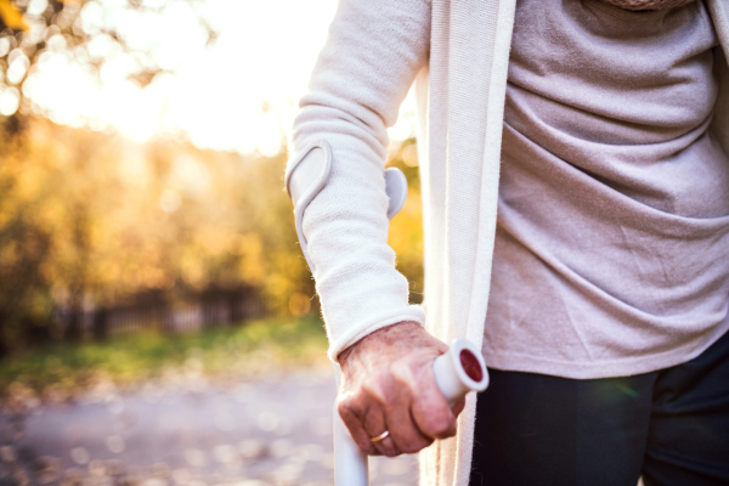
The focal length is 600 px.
Please estimate the real-world length of the white crutch grip located at (x=447, y=380), taking its longest visible dimension. Measure in centimetres. Estimated 12.1 cm.
Camera-to-white crutch grip located at (x=447, y=380) range (centimetres)? Depth: 38.5 cm.
